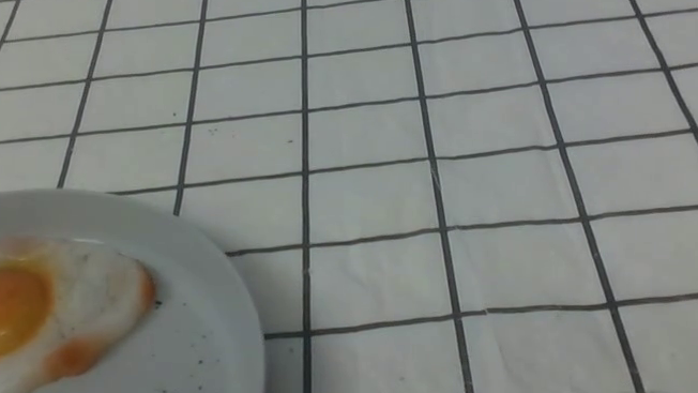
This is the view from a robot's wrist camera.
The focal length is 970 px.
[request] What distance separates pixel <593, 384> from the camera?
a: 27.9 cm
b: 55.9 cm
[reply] a
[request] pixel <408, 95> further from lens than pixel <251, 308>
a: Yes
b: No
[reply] a
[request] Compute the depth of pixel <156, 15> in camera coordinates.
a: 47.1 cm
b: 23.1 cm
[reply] a
